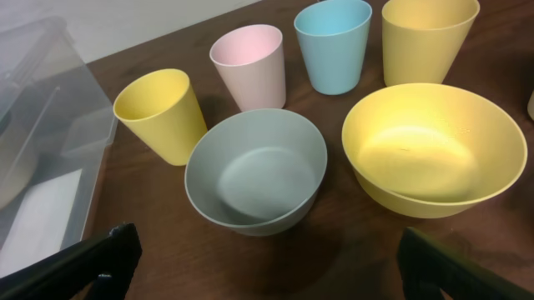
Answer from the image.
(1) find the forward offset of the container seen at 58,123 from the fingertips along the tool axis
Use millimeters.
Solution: 188 mm.
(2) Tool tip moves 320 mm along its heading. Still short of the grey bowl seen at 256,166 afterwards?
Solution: No.
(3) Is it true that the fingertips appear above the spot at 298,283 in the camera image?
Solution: Yes.
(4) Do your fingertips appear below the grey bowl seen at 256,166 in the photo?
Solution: Yes.
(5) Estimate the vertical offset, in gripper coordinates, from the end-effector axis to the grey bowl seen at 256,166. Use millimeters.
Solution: 59 mm down.
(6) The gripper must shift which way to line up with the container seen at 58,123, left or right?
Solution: Left.
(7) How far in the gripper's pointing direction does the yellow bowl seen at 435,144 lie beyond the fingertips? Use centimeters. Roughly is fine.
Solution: 15 cm.
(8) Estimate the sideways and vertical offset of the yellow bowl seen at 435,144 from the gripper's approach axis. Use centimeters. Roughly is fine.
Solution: 15 cm right, 3 cm down.
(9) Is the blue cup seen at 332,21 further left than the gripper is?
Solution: No.
